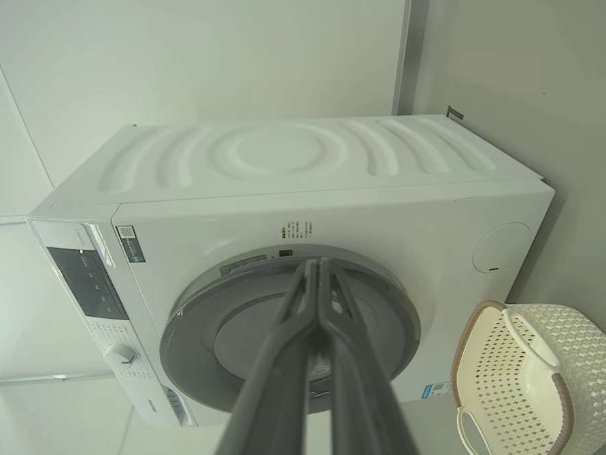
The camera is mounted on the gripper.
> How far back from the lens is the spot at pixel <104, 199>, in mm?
446 mm.
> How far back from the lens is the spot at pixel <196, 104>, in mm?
894 mm.
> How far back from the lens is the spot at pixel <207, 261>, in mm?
442 mm.
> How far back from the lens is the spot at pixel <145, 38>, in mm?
800 mm.
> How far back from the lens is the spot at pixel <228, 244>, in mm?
431 mm.
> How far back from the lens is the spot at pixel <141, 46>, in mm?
809 mm.
